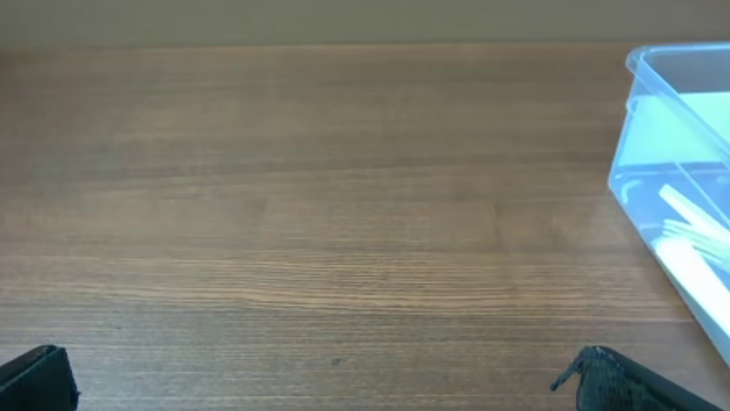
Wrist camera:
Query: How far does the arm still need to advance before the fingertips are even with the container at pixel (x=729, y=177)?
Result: 16.0 centimeters
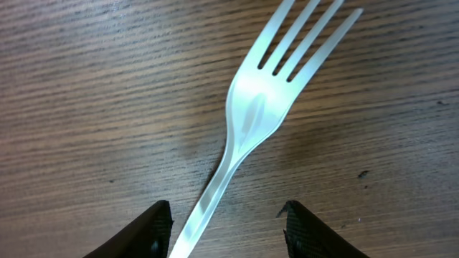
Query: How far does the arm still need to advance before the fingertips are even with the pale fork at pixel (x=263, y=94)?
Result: 2.0 centimeters
